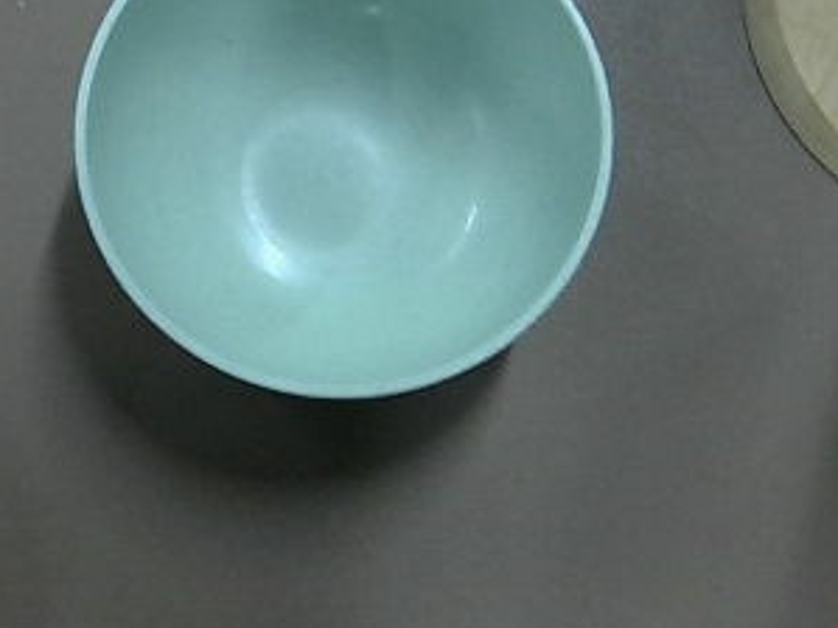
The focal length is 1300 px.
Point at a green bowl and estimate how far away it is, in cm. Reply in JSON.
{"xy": [343, 130], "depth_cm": 37.3}
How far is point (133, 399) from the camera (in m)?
0.370
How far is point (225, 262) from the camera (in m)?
0.360
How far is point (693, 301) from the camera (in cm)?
36.9
